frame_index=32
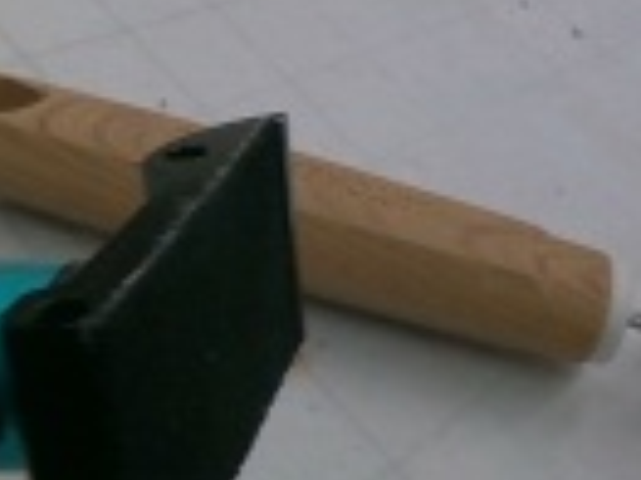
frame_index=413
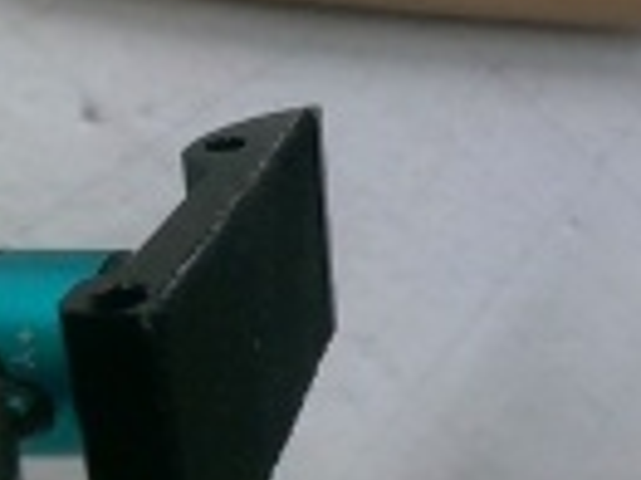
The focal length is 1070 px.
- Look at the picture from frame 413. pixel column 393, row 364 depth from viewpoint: 5.7 in
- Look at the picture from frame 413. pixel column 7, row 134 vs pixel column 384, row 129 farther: pixel column 384, row 129
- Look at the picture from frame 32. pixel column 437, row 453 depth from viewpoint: 6.4 in
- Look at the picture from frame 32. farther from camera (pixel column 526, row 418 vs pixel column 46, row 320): pixel column 526, row 418
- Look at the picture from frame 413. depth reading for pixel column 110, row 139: 5.8 in
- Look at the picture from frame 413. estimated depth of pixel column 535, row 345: 6.0 in
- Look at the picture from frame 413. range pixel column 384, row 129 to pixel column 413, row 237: 0.7 in
